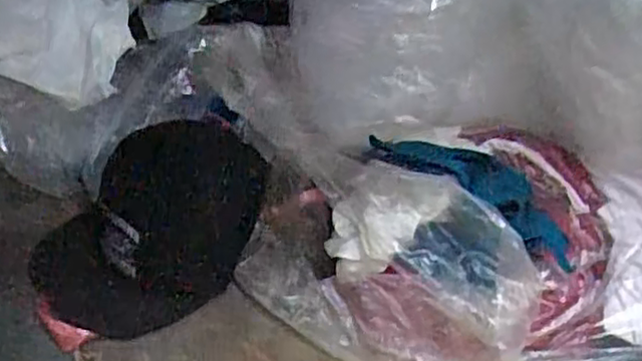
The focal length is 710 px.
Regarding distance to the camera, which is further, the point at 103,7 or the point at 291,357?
the point at 103,7

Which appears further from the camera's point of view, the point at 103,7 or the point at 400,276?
the point at 103,7

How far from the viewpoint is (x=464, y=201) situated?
64.0 cm

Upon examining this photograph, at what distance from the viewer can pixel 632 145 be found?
2.288 feet

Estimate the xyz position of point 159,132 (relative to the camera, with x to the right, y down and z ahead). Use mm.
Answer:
(-177, -52, 775)

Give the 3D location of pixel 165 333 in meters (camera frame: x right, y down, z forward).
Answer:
(-0.142, 0.139, 0.647)

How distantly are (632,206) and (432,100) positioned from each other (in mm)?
214

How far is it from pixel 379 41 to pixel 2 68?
1.311 feet

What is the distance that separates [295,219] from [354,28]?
0.213 metres

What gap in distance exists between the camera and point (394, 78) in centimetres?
72.8

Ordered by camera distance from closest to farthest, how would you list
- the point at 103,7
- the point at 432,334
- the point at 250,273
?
the point at 432,334
the point at 250,273
the point at 103,7

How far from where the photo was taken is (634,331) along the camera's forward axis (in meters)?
0.665

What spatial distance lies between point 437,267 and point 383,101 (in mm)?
187

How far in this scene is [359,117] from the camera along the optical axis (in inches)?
29.63

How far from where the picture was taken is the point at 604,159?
71.9 cm

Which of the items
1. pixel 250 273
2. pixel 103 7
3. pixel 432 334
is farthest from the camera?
pixel 103 7

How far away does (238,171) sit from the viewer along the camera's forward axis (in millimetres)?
798

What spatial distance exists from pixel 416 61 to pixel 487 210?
0.594ft

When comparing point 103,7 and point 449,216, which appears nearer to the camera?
point 449,216

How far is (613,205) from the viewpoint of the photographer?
2.324ft

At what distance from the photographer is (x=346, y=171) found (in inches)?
27.54

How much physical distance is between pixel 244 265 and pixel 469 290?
0.221 m

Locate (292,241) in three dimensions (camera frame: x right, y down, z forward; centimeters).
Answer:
(-2.9, 6.1, 72.7)
